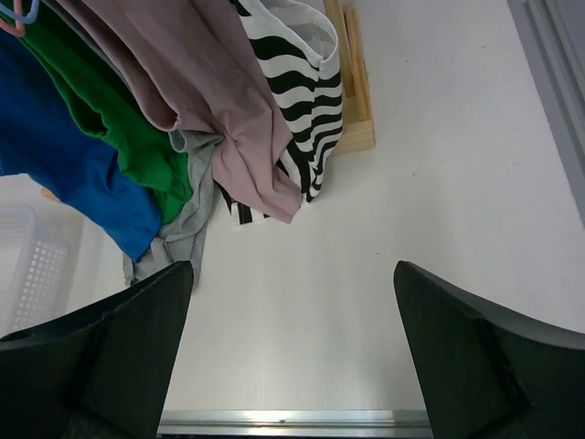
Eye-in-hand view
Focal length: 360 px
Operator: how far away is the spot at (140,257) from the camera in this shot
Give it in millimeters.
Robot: 543
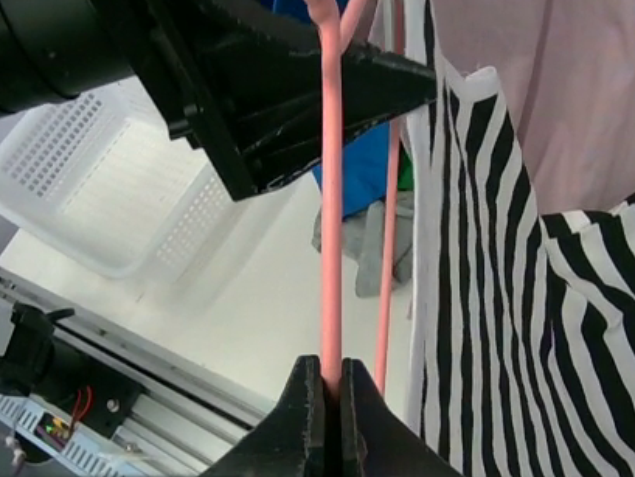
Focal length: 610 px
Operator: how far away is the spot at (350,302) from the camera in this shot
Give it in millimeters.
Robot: 653
